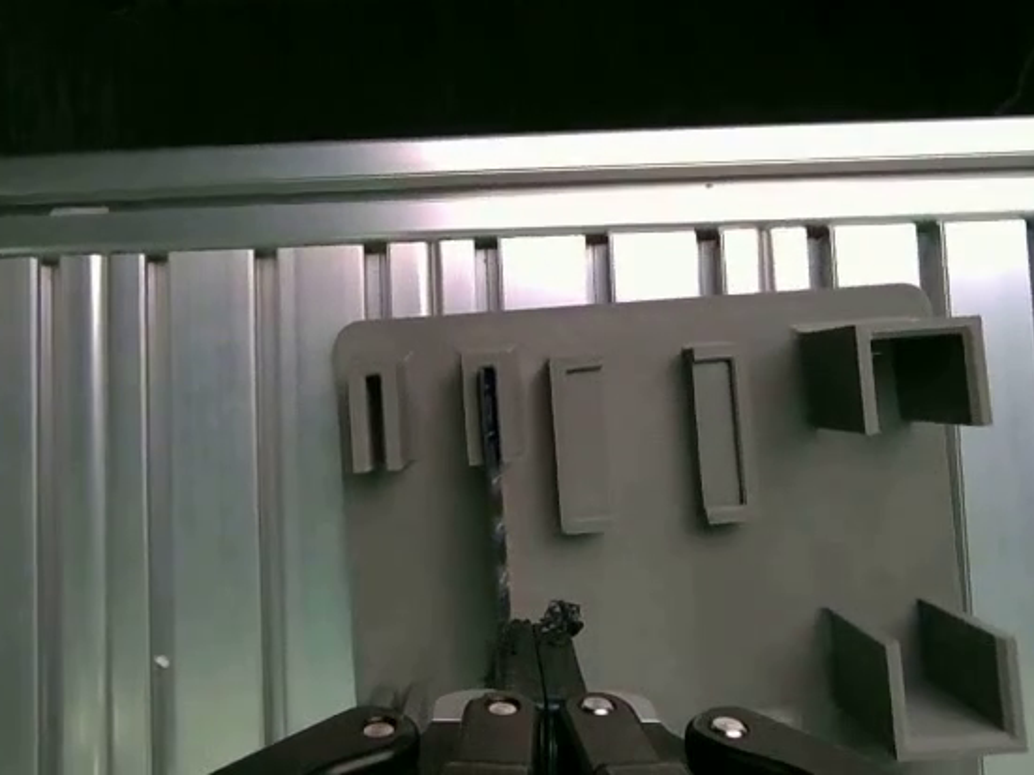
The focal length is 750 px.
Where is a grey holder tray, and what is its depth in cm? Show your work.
Location: (729, 479)
Edges: (351, 569), (952, 526)
Size in the image = sqrt((952 - 351)**2 + (569 - 526)**2) = 603 px
Physical size ~ 20.7 cm
Depth = focal length * physical size / size in the image = 750 * 20.7 / 603 = 25.7 cm
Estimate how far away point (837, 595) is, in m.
0.25
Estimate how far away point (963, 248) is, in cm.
26.4
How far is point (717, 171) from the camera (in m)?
0.27
